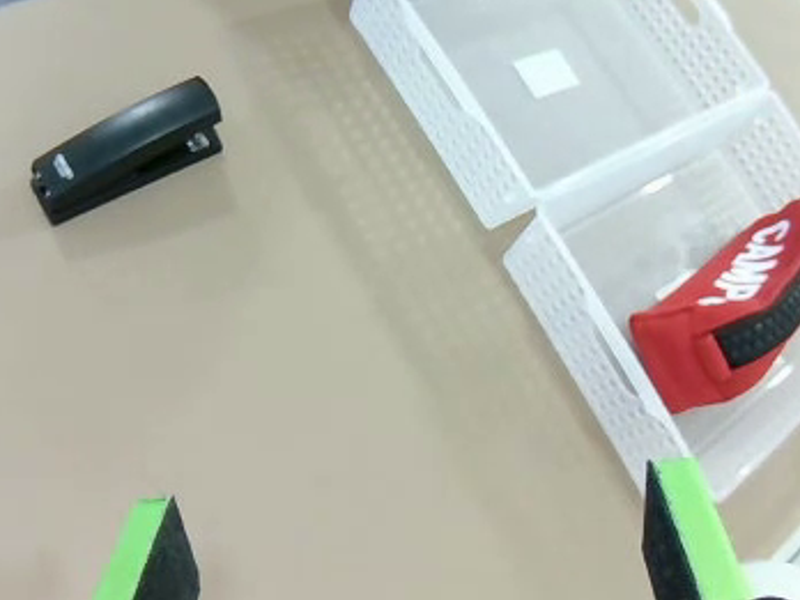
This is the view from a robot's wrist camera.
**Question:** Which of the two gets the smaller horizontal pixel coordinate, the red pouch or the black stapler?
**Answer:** the black stapler

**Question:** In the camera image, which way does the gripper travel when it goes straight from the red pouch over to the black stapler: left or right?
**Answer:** left

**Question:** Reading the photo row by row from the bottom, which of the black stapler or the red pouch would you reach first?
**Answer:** the red pouch

